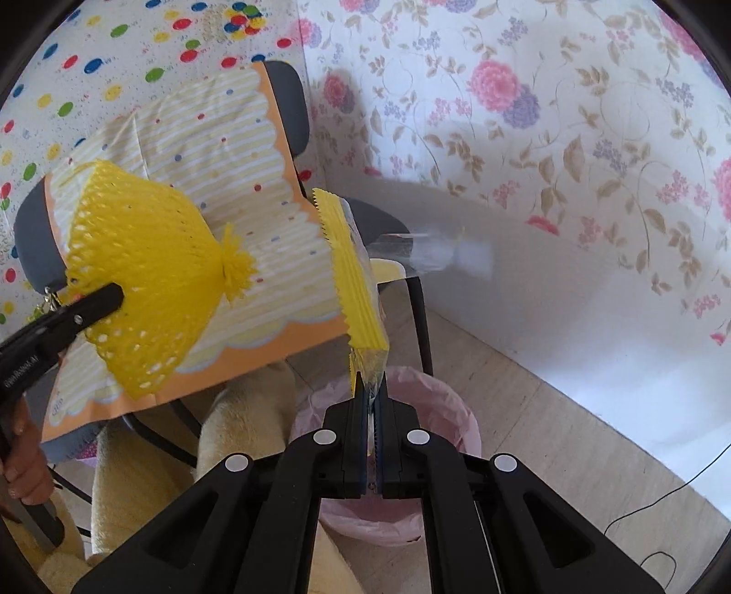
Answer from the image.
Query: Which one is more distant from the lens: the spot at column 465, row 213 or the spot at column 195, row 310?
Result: the spot at column 465, row 213
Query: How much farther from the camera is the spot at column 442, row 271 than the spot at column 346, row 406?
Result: 67.4 centimeters
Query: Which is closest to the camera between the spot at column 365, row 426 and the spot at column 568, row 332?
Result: the spot at column 365, row 426
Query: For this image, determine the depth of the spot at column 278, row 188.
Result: 53.8 centimeters
